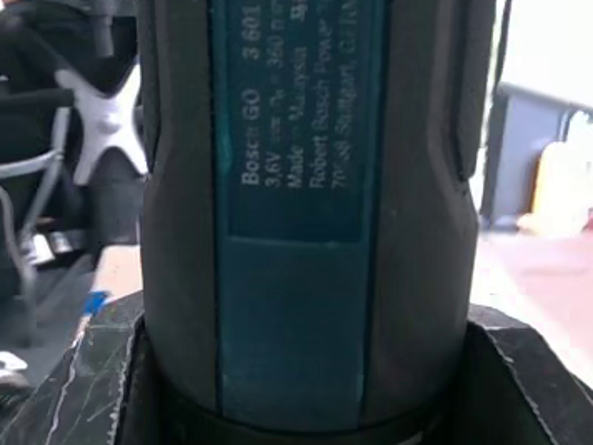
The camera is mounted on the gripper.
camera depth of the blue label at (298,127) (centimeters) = 6.0
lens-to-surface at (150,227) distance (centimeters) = 6.7
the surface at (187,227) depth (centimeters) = 6.4
